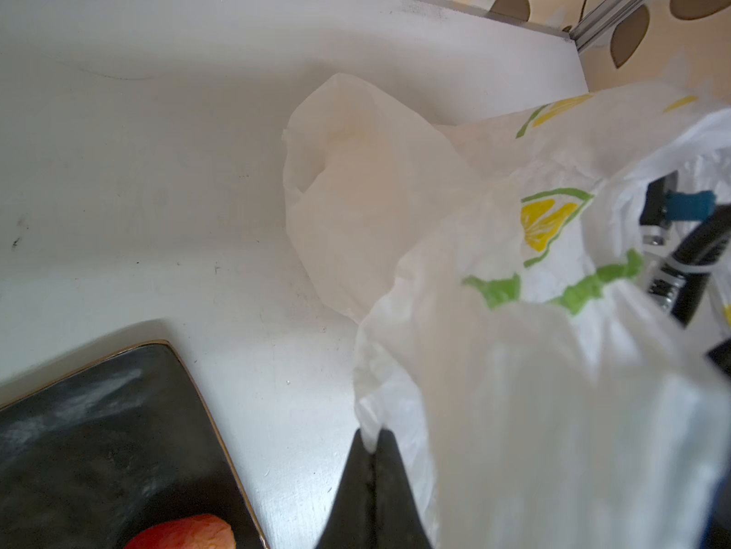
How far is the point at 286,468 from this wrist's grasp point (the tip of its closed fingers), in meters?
0.21

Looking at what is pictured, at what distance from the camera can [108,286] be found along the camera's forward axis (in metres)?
0.24

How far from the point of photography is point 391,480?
0.07 meters

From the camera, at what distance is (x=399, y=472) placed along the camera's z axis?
7.4cm

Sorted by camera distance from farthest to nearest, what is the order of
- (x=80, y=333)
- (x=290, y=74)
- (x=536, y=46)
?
(x=536, y=46) → (x=290, y=74) → (x=80, y=333)

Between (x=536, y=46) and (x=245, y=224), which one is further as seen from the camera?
(x=536, y=46)

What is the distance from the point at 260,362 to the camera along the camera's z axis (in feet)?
0.89

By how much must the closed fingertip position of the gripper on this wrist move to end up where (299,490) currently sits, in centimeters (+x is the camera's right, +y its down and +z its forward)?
(-5.9, 12.2, 17.1)

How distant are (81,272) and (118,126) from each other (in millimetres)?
116

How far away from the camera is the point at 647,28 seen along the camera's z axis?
51.8cm

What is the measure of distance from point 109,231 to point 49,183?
1.95 inches

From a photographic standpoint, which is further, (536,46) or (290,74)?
(536,46)

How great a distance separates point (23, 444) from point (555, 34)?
33.94 inches

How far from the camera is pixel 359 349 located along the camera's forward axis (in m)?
0.08

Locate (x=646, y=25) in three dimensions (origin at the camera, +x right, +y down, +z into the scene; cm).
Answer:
(49.6, -41.0, 51.9)

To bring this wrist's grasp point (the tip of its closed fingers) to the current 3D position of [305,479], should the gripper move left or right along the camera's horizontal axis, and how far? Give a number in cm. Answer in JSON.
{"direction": "left", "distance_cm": 5.4}

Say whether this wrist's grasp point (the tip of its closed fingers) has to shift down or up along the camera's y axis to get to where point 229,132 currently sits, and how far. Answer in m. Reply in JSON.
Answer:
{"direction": "up", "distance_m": 0.176}

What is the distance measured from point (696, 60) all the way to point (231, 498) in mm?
830

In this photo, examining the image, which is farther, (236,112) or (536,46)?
(536,46)

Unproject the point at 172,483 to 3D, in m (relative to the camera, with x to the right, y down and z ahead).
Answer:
(-0.138, 0.140, 0.224)

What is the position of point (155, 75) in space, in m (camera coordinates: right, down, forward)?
(-0.186, -0.165, 0.278)

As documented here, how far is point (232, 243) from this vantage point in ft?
0.91

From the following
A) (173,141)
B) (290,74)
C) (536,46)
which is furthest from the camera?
(536,46)

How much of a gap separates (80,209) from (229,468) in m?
0.22

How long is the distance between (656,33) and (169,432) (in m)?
0.86

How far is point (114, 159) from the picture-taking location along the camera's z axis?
0.26m

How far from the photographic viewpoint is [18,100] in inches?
9.42
